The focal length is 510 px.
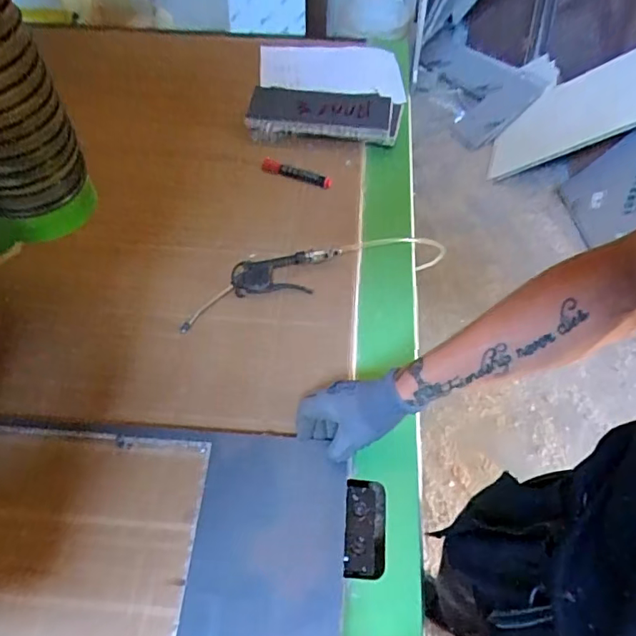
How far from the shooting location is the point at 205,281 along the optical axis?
2.852 ft

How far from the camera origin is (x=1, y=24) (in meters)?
0.370

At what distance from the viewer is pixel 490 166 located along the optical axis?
1.918 meters

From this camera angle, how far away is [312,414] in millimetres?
608

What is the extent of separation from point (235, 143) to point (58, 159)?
0.551 m

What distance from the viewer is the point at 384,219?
1148 mm

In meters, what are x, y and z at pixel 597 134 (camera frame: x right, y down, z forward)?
(0.978, -0.642, 1.780)

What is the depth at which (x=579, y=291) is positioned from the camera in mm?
456

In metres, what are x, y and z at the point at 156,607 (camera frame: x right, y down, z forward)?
(-0.176, 0.317, 0.556)

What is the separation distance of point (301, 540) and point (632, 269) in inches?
17.68

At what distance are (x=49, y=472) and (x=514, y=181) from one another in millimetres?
1846

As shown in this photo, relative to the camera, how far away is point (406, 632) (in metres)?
0.554

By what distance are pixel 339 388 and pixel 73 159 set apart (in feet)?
1.203

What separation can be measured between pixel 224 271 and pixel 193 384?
0.763 feet

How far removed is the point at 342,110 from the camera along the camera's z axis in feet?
2.903

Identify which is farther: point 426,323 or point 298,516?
point 426,323

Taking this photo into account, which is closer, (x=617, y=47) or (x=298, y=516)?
(x=298, y=516)

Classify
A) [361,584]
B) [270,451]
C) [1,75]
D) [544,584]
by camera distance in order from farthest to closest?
[270,451], [361,584], [544,584], [1,75]

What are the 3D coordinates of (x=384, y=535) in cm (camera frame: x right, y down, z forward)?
(8.2, 26.8, 62.6)

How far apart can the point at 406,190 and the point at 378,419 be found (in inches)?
26.33

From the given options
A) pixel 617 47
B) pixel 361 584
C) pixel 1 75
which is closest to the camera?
pixel 1 75

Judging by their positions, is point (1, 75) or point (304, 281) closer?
point (1, 75)

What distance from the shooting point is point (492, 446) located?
154.7 cm
